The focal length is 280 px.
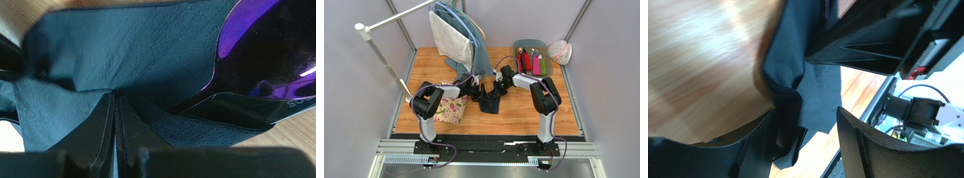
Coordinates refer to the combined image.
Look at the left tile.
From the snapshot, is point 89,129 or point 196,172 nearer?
point 196,172

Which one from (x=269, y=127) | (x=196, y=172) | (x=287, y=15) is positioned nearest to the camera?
(x=196, y=172)

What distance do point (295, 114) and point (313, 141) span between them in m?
0.013

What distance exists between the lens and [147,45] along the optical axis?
122 mm

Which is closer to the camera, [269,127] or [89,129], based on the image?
[89,129]

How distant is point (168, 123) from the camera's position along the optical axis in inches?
5.17

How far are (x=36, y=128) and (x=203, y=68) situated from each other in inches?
4.64

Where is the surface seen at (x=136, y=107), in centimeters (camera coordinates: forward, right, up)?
(13.5, -1.1, -0.9)

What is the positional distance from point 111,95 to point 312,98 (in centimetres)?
8.4

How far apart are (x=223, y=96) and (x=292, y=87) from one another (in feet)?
0.079

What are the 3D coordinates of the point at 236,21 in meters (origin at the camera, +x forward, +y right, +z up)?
(0.099, 0.026, 0.023)

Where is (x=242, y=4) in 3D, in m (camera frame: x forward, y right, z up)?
(0.095, 0.027, 0.028)

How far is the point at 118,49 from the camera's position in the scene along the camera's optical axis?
0.129 meters

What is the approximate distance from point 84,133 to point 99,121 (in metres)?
0.013

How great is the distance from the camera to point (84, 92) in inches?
5.96

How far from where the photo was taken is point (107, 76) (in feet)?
0.457

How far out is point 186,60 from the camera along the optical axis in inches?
4.60

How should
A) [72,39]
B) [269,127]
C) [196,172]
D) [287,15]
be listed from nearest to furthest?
[196,172]
[287,15]
[269,127]
[72,39]

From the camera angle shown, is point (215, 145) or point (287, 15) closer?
point (287, 15)

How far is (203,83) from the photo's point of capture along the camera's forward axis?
11.8 centimetres

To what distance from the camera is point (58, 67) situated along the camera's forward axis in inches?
6.01

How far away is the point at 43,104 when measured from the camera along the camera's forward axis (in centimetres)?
16.6

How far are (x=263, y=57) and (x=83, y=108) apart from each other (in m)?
0.098
